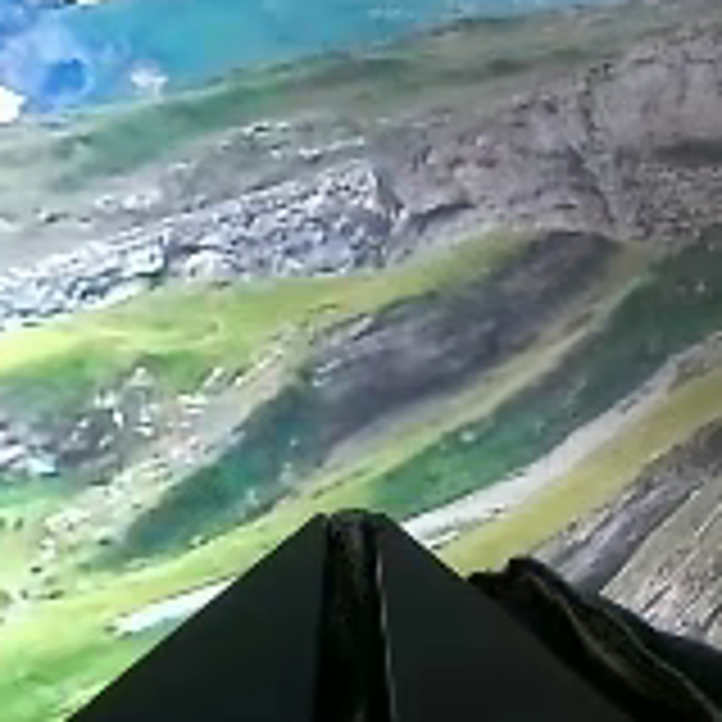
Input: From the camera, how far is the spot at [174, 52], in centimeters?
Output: 33.8 centimeters.
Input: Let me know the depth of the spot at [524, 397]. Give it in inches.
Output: 14.8 inches.
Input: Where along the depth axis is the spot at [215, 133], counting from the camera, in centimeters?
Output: 34.0 centimeters.
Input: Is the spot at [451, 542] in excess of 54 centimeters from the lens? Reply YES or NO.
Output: NO.
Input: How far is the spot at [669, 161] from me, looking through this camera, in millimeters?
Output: 435 millimeters.
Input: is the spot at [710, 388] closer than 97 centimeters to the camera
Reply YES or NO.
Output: YES.
